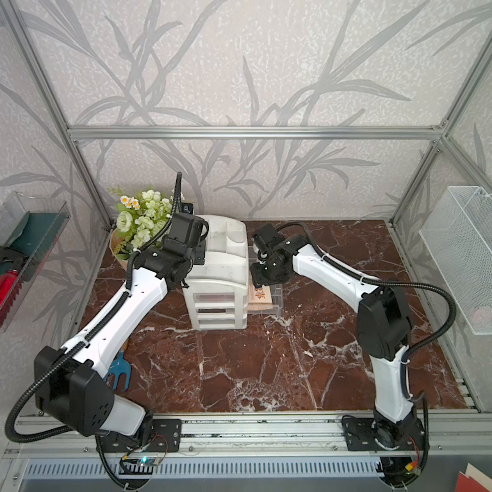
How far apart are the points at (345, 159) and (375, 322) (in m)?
0.72
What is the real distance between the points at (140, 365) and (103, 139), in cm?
72.7
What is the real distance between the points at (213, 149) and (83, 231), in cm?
56.0
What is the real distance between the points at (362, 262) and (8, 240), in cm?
108.0
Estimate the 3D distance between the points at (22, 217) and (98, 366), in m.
0.58
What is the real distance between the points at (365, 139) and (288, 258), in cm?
60.9
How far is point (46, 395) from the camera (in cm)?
42.9
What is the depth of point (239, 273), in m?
0.82
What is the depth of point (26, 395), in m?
0.38
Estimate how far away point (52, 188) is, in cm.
92.2
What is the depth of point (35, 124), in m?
0.84
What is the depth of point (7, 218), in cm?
74.0
